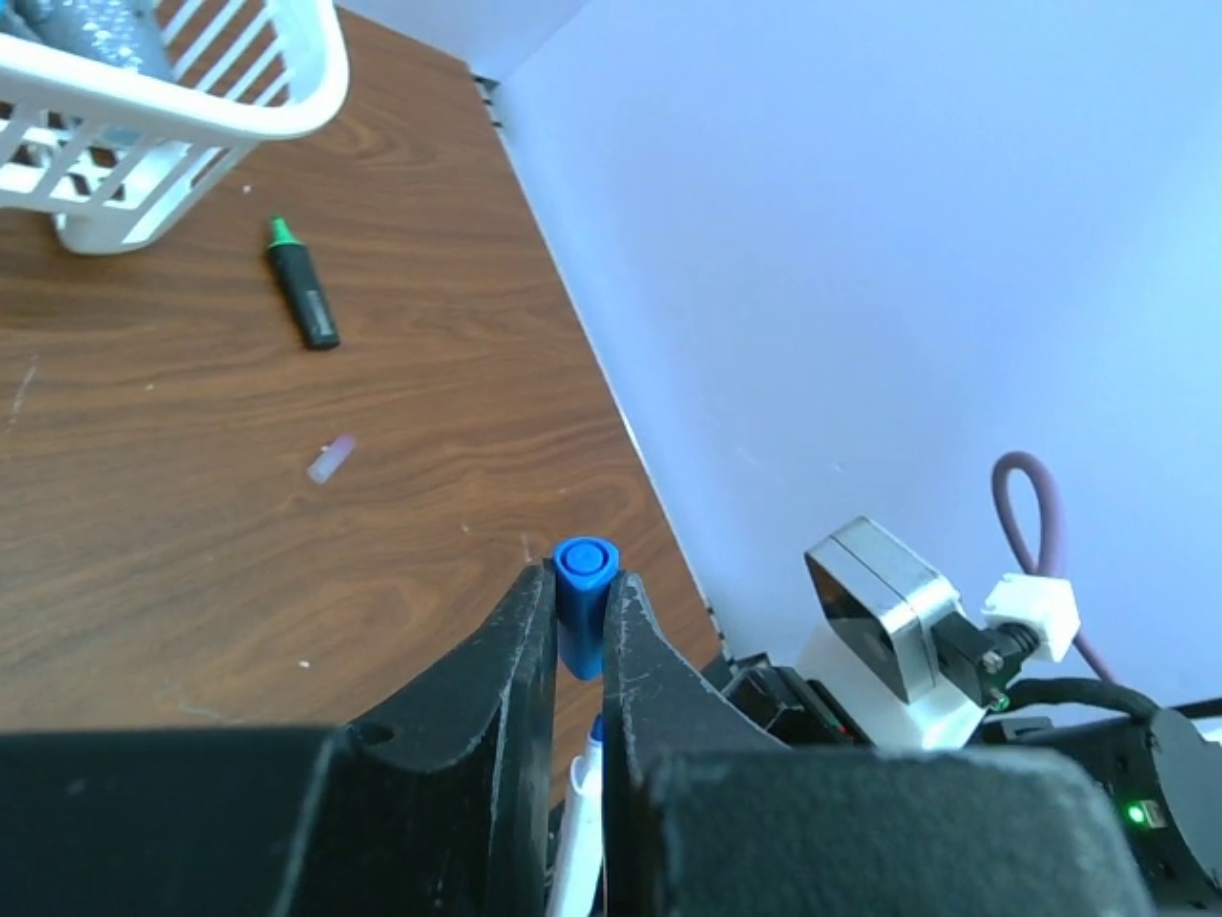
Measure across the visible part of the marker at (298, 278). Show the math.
Actual size ≈ 9.9 cm
Endpoints: (273, 218), (327, 349)
Apparent size = √((327 − 273)² + (349 − 218)²) = 142 px
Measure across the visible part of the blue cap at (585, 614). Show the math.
Actual size ≈ 2.8 cm
Endpoints: (585, 537), (585, 679)
Apparent size = 679 − 537 = 142 px
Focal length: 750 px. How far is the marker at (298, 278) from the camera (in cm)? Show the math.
Depth = focal length × actual size / apparent size = 750 × 9.9 / 142 = 52.3 cm
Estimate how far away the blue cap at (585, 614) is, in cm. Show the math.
Depth = focal length × actual size / apparent size = 750 × 2.8 / 142 = 14.8 cm
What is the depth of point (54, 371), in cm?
37.1
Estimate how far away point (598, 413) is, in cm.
76.2
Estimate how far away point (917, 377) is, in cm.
69.7
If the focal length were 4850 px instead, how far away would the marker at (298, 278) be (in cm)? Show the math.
Depth = focal length × actual size / apparent size = 4850 × 9.9 / 142 = 338.1 cm
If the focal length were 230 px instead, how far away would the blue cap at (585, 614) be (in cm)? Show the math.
Depth = focal length × actual size / apparent size = 230 × 2.8 / 142 = 4.5 cm
